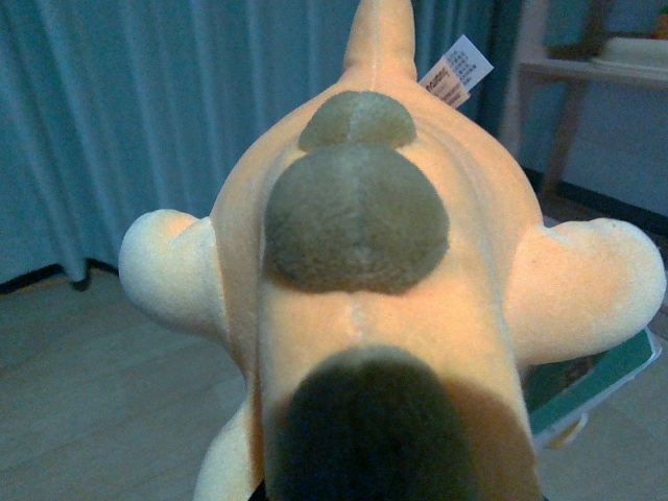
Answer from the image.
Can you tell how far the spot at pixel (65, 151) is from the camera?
about 94.3 cm

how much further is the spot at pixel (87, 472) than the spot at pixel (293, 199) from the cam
about 57.9 cm

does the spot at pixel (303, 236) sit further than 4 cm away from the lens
yes

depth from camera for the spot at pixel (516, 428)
about 6.7 cm

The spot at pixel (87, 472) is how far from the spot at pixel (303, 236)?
about 77.6 cm

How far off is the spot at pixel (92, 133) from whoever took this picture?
about 92.6 cm

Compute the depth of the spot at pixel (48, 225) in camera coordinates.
about 97.9 cm

